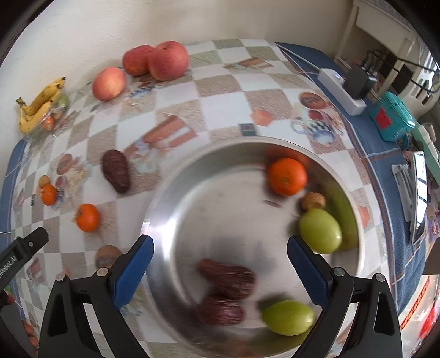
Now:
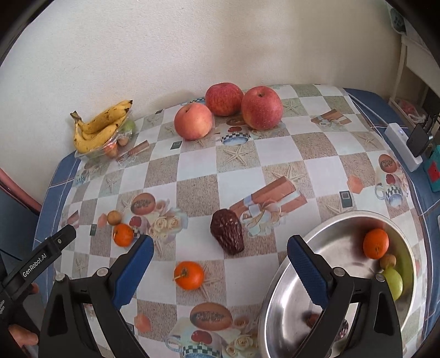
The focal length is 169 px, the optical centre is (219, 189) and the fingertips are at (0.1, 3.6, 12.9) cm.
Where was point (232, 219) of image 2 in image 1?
[116, 157]
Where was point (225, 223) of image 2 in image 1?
[110, 161]
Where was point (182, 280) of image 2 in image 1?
[78, 220]
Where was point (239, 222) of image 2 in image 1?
[127, 161]
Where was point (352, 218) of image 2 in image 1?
[244, 144]
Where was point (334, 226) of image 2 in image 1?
[218, 153]
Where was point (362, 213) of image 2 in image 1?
[259, 139]
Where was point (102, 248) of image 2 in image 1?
[39, 214]
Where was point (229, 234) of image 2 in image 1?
[113, 172]
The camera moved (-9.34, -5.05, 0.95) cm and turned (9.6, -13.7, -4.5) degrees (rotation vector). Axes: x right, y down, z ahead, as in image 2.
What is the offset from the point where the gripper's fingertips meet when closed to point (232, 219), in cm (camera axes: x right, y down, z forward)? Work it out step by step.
Match in image 1: (116, 157)
Lens distortion: too large to triangulate
Depth by eye: about 19.4 cm
Right of the camera = (x - centre x) * depth / focal length = (232 - 219) * 19.4 / 169 = 1.5 cm
Down from the camera = (y - centre y) * depth / focal length = (219 - 189) * 19.4 / 169 = 3.4 cm
Offset = (right, down, depth) - fingertips = (1.5, 3.4, 19.4) - (0.1, 3.6, 12.9) = (1.4, -0.2, 6.5) cm
Between the fingers? no
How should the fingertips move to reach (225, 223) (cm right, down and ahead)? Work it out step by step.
Match in image 1: (110, 161)
Lens distortion: too large to triangulate
Depth by eye: about 19.2 cm
Right of the camera = (x - centre x) * depth / focal length = (225 - 219) * 19.2 / 169 = 0.7 cm
Down from the camera = (y - centre y) * depth / focal length = (223 - 189) * 19.2 / 169 = 3.9 cm
Offset = (right, down, depth) - fingertips = (0.7, 3.9, 19.2) - (0.1, 3.6, 12.9) = (0.6, 0.3, 6.3) cm
Between the fingers? no
